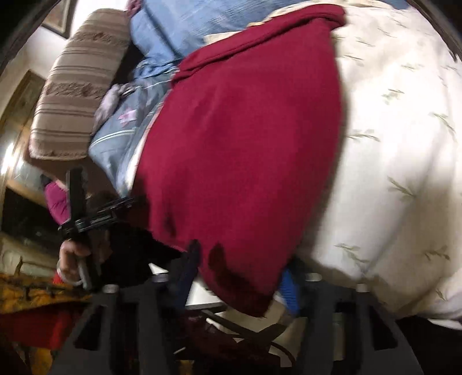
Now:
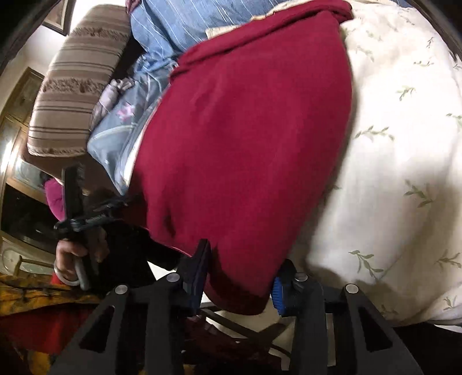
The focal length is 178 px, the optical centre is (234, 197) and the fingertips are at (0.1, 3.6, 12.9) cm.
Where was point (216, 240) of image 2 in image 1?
[214, 240]
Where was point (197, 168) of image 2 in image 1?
[197, 170]
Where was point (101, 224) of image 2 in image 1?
[105, 225]
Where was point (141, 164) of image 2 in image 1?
[143, 167]
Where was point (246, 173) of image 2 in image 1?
[243, 173]
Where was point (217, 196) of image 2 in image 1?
[217, 197]
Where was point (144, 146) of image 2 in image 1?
[146, 150]
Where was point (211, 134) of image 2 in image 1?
[210, 137]
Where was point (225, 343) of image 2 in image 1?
[225, 343]
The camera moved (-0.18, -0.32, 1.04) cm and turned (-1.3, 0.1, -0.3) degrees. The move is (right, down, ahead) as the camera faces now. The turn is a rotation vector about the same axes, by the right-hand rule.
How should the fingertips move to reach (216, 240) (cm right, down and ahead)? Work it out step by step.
Match in image 1: (214, 240)
Lens distortion: small
Without the rotation = (214, 240) rotated by (1.3, -0.1, 0.3) degrees = (214, 236)
Parallax in y = 236 - 240 = -4 px, too small to triangulate
Estimated depth ~ 11.6 cm
Right of the camera = (x - centre x) * depth / focal length = (216 - 234) * 11.6 / 178 = -1.2 cm
Down from the camera = (y - centre y) * depth / focal length = (240 - 197) * 11.6 / 178 = 2.8 cm
From the fingertips = (right, down, depth) - fingertips = (-1.2, 2.8, 11.6) - (0.1, 3.6, 12.9) = (-1.3, -0.8, -1.3) cm
Would the fingertips close on that exact spot? maybe
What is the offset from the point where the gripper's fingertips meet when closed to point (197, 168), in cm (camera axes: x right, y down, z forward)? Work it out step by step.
Match in image 1: (197, 170)
Lens distortion: small
Without the rotation = (197, 170) rotated by (1.3, -0.1, 0.3) degrees = (197, 166)
Parallax in y = 166 - 168 = -2 px, too small to triangulate
Estimated depth ~ 14.5 cm
Right of the camera = (x - centre x) * depth / focal length = (197 - 234) * 14.5 / 178 = -3.0 cm
Down from the camera = (y - centre y) * depth / focal length = (168 - 197) * 14.5 / 178 = -2.4 cm
From the fingertips = (right, down, depth) - fingertips = (-3.0, -2.4, 14.5) - (0.1, 3.6, 12.9) = (-3.1, -6.0, 1.6) cm
Would the fingertips close on that exact spot? no
